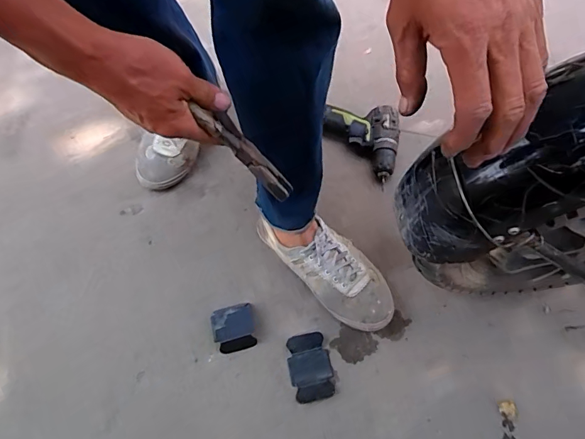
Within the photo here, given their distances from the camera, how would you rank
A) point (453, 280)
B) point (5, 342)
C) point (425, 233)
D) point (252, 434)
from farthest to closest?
point (5, 342)
point (252, 434)
point (453, 280)
point (425, 233)

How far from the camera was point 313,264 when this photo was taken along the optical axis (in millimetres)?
613

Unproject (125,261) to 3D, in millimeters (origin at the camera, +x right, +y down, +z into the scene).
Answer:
(-273, 70, 709)

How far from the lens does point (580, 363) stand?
586mm

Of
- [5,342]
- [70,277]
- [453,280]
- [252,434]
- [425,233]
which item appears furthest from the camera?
[70,277]

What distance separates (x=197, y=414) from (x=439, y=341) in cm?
36.6

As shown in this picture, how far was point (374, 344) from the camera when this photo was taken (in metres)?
0.618

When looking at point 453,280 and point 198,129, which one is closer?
point 198,129

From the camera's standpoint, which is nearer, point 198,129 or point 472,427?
point 198,129

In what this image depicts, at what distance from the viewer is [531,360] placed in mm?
590

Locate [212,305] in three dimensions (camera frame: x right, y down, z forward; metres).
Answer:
(-0.123, 0.135, 0.658)

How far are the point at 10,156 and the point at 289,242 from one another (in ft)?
1.890

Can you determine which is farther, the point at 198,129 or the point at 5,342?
the point at 5,342

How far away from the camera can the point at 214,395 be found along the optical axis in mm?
600

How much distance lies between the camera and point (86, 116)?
851 mm

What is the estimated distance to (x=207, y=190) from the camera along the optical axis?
0.755m

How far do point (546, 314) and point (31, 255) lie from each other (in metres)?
0.841

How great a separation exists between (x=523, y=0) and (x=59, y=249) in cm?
75.0

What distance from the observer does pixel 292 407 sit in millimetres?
588

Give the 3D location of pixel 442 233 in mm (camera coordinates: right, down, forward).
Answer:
(141, 13, 379)

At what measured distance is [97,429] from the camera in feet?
1.926

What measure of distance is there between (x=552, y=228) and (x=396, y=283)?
0.298 meters

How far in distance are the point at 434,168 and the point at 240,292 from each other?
39.9cm
